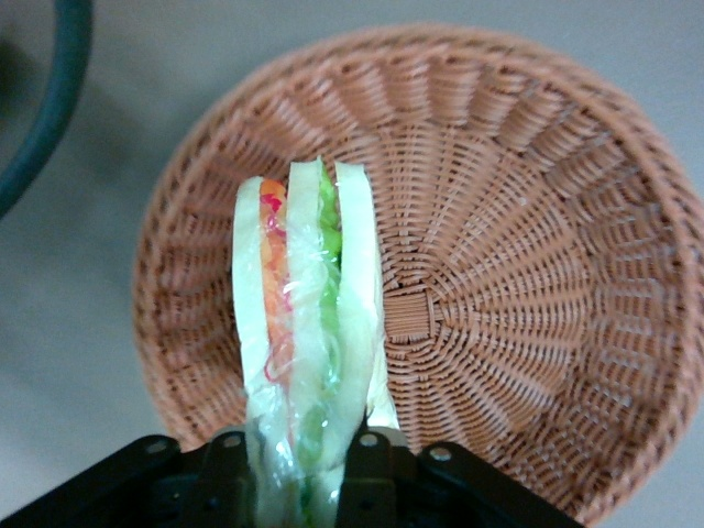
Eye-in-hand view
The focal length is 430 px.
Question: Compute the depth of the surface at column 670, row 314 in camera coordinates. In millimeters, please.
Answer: 208 mm

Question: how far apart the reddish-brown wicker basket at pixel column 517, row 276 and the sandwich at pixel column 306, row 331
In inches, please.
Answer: 6.2 in

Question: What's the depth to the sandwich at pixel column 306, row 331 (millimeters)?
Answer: 129 mm

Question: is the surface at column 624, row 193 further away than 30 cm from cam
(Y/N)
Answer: N

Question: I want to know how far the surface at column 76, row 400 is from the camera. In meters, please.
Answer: 0.306 m

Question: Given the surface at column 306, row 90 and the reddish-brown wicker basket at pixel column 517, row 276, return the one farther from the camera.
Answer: The reddish-brown wicker basket at pixel column 517, row 276

